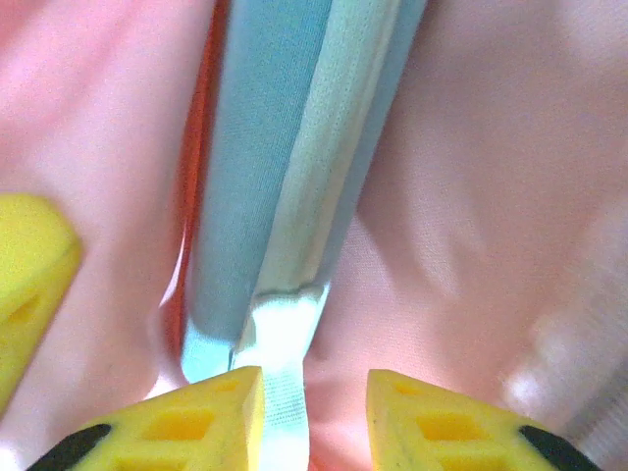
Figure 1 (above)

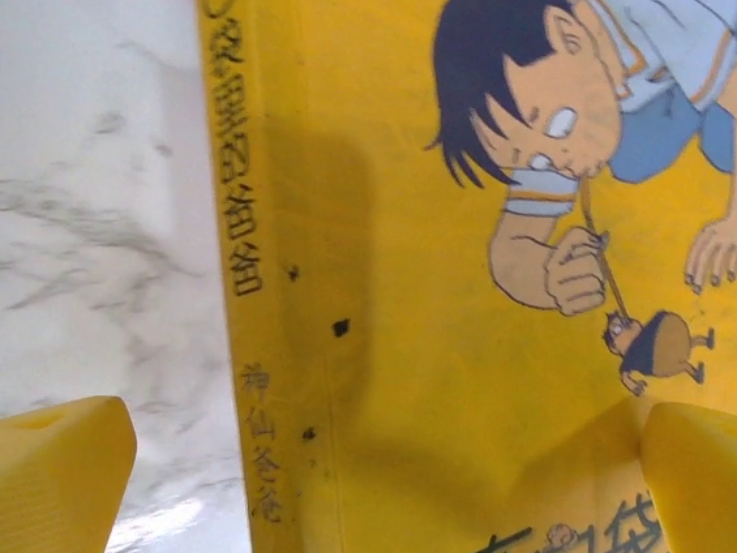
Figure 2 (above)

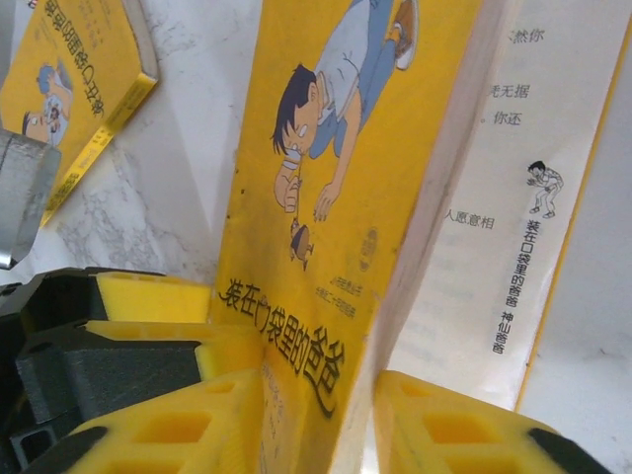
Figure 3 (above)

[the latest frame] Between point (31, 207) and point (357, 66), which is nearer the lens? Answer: Point (357, 66) is closest.
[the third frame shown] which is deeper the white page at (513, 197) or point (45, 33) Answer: It would be point (45, 33).
